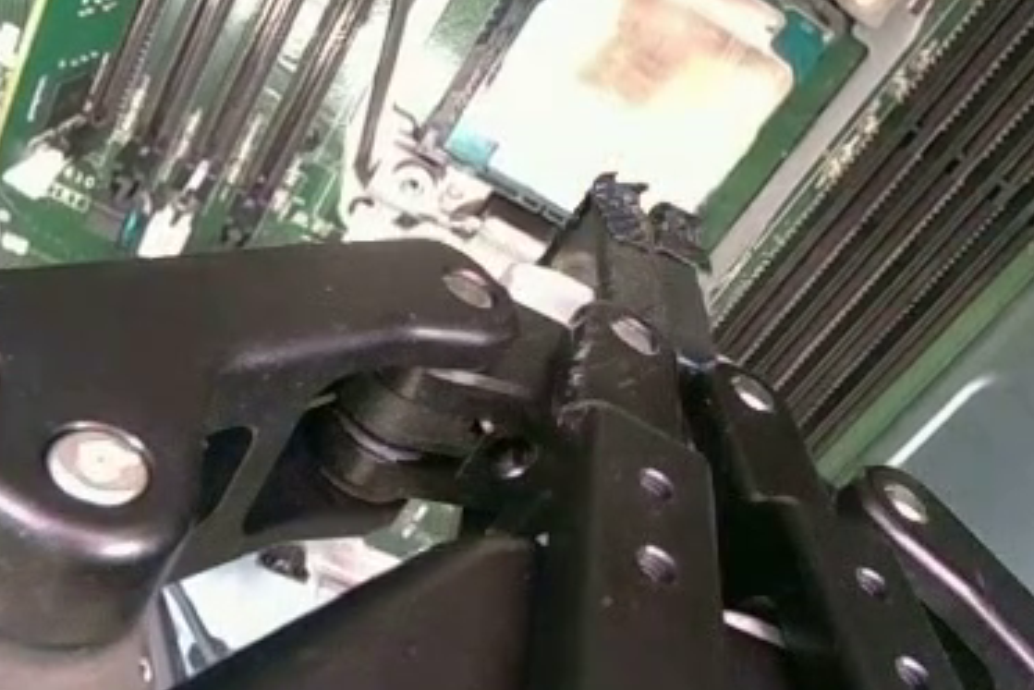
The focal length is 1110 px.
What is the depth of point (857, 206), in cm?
20.1
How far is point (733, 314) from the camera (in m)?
0.216
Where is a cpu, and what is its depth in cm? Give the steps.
Location: (622, 81)
Edges: (528, 20), (734, 167)
Size in pixels = √((734 - 528)² + (167 - 20)²) = 253 px
Real size ≈ 4.3 cm
Depth = focal length · real size / size in pixels = 1110 · 4.3 / 253 = 18.9 cm
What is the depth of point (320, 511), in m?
0.106
